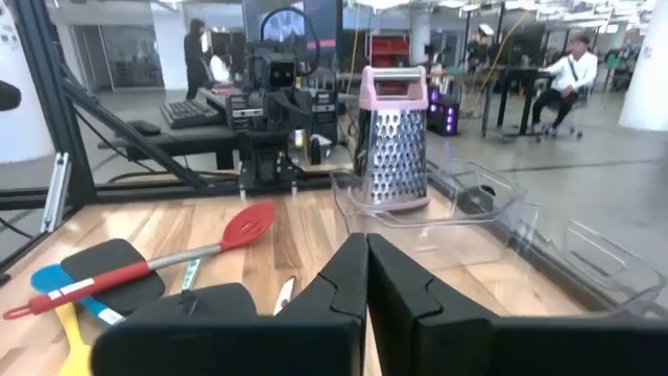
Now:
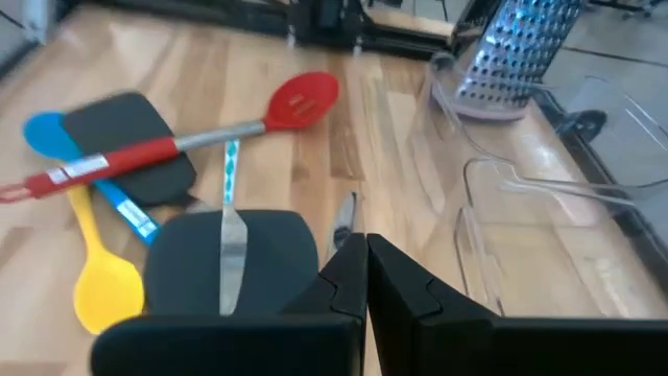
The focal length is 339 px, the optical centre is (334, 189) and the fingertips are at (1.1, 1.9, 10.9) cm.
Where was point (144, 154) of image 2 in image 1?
[122, 273]
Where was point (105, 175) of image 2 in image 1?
[91, 291]
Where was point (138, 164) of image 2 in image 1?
[117, 281]
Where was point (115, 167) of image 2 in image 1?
[99, 284]
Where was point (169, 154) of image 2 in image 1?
[143, 272]
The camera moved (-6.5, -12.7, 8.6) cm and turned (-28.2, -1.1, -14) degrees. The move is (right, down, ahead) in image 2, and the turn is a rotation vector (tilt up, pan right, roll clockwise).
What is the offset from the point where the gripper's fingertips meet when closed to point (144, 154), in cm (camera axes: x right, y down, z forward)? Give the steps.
Match in image 1: (122, 273)
Lens distortion: small
Corrected for the turn = (122, 273) rotated by (28.2, 1.1, 14) degrees = (130, 49)
Shift in y = 49 − 154 = -105 px
Pixels from centre = 49 − 189 = -140 px
Depth = (focal length × move down − pixels from centre × move ahead) ÷ shift = (339 × (-12.7) − (-140) × 8.6) ÷ (-105) = (-4305.3 − (-1204)) ÷ (-105) = -3101.3 ÷ (-105) = 29.5 cm
Right of the camera = (x − centre x) × depth ÷ focal length = (144 − 334) × 29.5 ÷ 339 = -16.5 cm
Down from the camera = (y − centre y) × depth ÷ focal length = (154 − 189) × 29.5 ÷ 339 = -3.0 cm
From the fingertips = (right, down, depth) − fingertips = (-16.5, -3.0, 29.5) − (1.1, 1.9, 10.9) = (-17.6, -4.9, 18.6) cm
Would closing now pinch that exact spot? no
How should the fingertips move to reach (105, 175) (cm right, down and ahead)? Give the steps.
Match in image 1: (91, 291)
Lens distortion: small
Corrected for the turn = (91, 291) rotated by (28.2, 1.1, 14) degrees = (100, 60)
Shift in y = 60 − 175 = -115 px
Pixels from centre = 60 − 189 = -129 px
Depth = (focal length × move down − pixels from centre × move ahead) ÷ shift = (339 × (-12.7) − (-129) × 8.6) ÷ (-115) = (-4305.3 − (-1109.4)) ÷ (-115) = -3195.9 ÷ (-115) = 27.8 cm
Right of the camera ≈ -19.0 cm
Down from the camera ≈ -1.1 cm
From the fingertips = (right, down, depth) − fingertips = (-19.0, -1.1, 27.8) − (1.1, 1.9, 10.9) = (-20.1, -3.0, 16.9) cm
Would closing now pinch that exact spot? no
